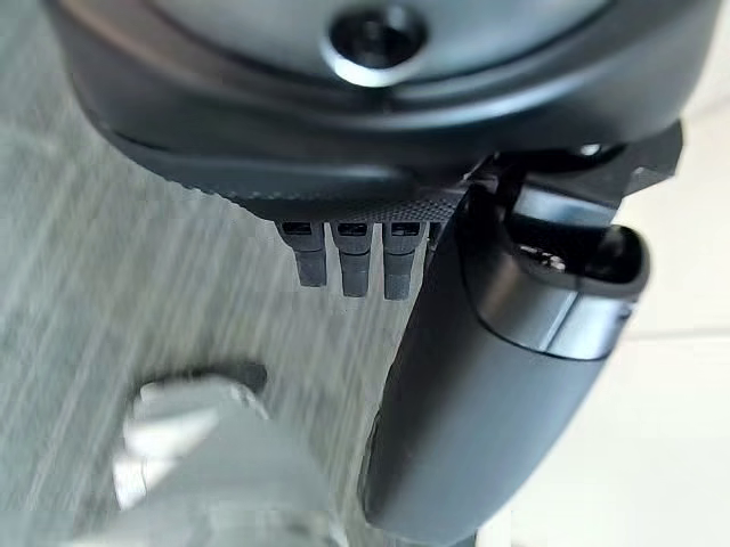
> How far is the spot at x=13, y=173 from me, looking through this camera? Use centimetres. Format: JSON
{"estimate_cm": 44.4}
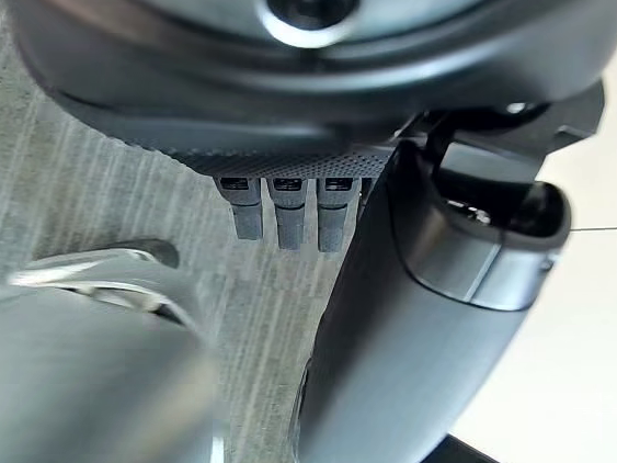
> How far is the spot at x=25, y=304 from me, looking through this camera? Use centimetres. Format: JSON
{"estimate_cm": 18.6}
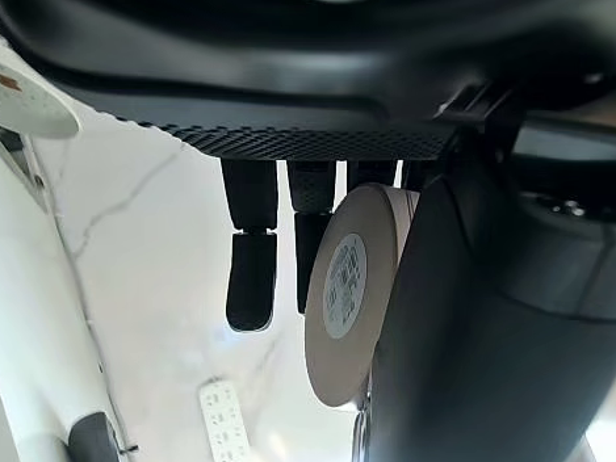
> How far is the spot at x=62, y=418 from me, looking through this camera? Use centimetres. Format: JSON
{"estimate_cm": 40.6}
